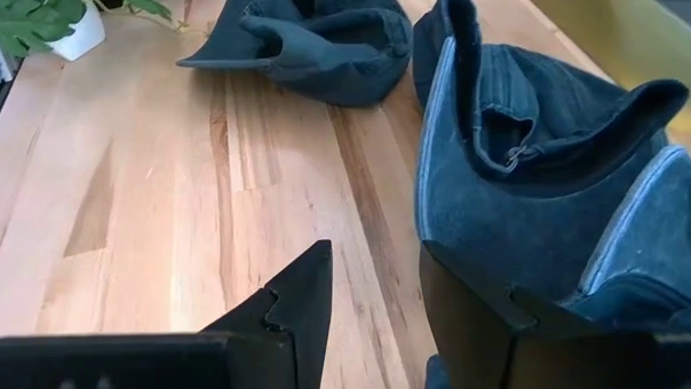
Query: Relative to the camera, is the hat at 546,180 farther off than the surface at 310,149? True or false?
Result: False.
